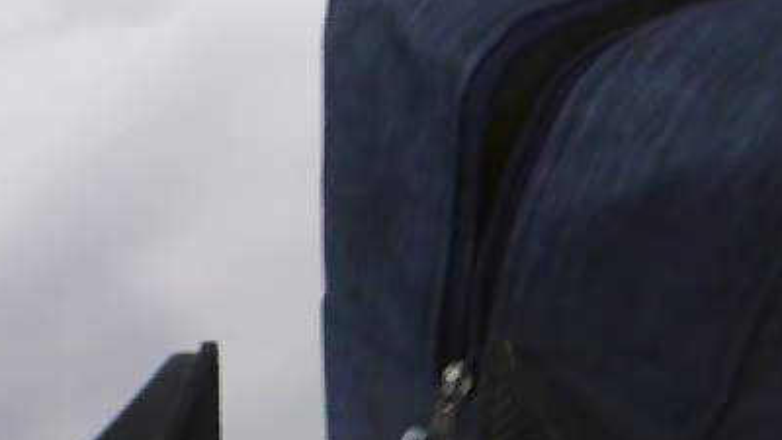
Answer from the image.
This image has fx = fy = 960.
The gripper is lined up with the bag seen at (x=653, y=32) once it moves 6.1 cm to the right and 2.7 cm up.
